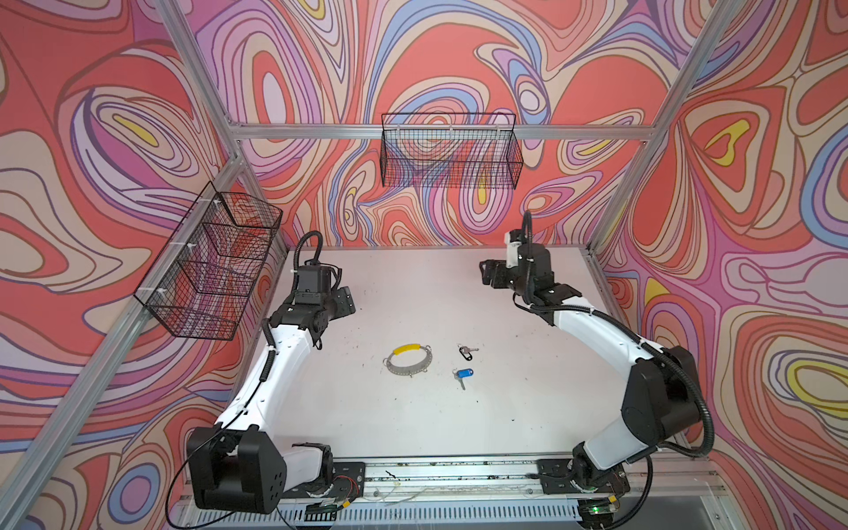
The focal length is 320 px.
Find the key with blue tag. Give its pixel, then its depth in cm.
(467, 372), 91.7 cm
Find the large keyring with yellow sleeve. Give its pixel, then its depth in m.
(410, 370), 0.917 m
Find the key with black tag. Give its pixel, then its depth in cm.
(465, 350), 96.2 cm
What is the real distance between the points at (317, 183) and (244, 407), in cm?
81.6
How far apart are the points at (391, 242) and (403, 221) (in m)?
0.108
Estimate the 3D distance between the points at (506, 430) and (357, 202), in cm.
85.1
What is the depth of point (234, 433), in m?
0.411
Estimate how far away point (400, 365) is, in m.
0.932
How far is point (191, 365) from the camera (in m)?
0.781
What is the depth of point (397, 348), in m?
0.967
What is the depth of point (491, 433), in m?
0.819
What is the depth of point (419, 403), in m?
0.867
